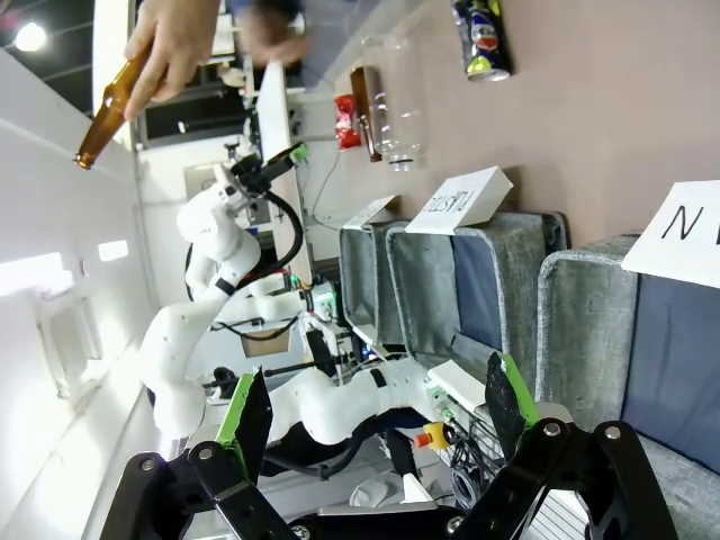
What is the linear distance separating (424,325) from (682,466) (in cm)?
45.6

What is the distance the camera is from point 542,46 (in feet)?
1.164

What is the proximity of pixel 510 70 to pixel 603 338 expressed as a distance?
311 millimetres

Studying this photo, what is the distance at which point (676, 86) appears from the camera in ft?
0.746

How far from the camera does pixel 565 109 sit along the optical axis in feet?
1.163

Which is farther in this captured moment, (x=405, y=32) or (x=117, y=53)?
(x=117, y=53)

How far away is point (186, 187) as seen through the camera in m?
5.316

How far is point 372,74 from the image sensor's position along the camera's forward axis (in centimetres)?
75.6

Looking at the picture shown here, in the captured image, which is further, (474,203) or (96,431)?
(96,431)

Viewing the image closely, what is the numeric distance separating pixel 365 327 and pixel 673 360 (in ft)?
2.106

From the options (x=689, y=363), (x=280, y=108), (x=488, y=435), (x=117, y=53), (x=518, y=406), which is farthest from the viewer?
(x=117, y=53)

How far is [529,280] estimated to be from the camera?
38.1 centimetres

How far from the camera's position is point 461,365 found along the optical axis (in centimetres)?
59.3

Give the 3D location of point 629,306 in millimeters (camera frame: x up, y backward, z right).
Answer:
(-26, -317, 245)

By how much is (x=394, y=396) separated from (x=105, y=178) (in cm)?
435.7

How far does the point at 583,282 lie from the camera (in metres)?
0.328

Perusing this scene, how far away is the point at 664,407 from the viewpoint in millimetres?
291

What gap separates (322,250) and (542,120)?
2224 millimetres

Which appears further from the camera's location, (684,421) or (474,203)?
(474,203)

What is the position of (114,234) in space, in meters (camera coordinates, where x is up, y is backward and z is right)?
(0.473, -3.943, -2.698)

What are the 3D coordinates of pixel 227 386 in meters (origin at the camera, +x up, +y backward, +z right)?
(-0.529, -1.883, -0.642)

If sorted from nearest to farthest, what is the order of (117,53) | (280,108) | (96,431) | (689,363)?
(689,363)
(280,108)
(96,431)
(117,53)

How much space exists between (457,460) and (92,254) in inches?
142.41
